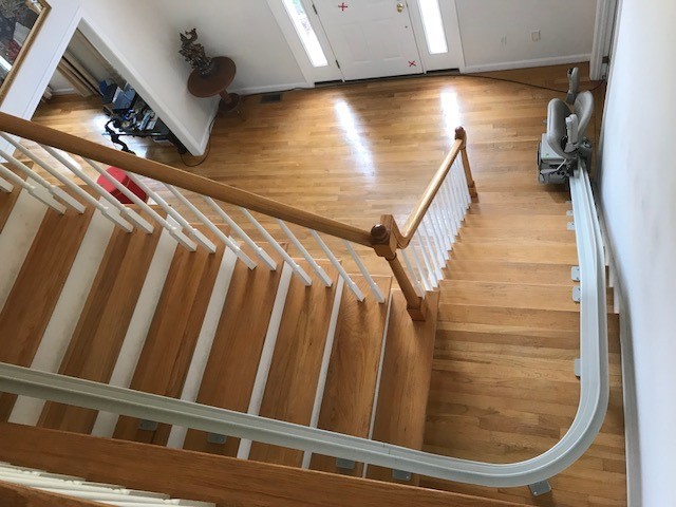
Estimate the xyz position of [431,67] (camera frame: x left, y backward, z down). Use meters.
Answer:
(-0.95, -5.10, -1.90)

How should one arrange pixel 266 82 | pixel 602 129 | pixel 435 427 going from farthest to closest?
pixel 266 82, pixel 602 129, pixel 435 427

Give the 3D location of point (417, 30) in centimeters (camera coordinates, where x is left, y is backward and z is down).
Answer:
(-75, -474, -211)

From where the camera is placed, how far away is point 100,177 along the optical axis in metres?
4.26

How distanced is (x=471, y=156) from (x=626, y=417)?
271cm

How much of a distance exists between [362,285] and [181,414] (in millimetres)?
1281

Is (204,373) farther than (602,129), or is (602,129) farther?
(602,129)

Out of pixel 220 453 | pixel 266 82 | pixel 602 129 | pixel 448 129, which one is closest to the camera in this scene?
pixel 220 453

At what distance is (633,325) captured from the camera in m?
2.26

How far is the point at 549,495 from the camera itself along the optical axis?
2301mm

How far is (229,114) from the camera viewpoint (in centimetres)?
565

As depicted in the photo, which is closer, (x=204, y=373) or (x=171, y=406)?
(x=171, y=406)

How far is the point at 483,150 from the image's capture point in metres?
4.44

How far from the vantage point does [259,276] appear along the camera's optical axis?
8.41ft

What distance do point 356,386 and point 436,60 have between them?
3.76m

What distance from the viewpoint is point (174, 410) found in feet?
5.01

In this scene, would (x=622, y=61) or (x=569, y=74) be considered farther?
(x=569, y=74)

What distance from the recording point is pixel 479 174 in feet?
14.1

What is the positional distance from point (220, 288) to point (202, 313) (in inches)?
6.1

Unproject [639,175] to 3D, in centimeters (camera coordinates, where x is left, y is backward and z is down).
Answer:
(-136, -227, -35)

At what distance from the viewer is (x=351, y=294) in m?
2.60

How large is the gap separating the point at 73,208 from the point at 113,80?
4.03 m

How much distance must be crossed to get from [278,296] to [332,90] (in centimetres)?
356
